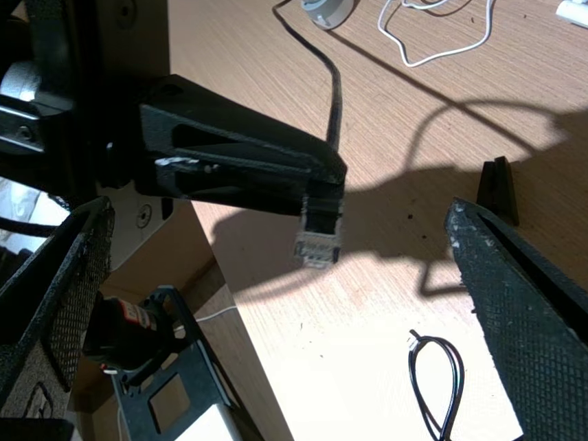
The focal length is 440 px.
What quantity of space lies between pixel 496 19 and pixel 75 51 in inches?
17.24

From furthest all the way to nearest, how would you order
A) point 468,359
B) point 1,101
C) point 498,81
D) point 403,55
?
point 403,55 > point 498,81 > point 468,359 > point 1,101

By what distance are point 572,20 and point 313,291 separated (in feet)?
1.081

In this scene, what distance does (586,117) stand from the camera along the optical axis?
371 millimetres

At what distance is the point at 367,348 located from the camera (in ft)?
1.344

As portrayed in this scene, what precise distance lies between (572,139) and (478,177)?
7.2cm

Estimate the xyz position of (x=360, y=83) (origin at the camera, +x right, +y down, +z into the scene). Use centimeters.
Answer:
(7.5, -16.1, 53.4)

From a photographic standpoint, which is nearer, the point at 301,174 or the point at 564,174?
the point at 301,174

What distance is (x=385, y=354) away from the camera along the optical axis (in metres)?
0.398

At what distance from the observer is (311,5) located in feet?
1.910

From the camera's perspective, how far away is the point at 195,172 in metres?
0.151

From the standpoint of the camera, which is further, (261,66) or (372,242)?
(261,66)

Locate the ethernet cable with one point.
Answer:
(316, 241)

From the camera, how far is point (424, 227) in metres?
0.421

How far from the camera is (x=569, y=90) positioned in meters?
0.386

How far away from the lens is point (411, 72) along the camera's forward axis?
19.39 inches

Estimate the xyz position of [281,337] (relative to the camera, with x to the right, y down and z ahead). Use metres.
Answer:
(-0.015, 0.124, 0.470)

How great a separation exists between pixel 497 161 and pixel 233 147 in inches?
12.21
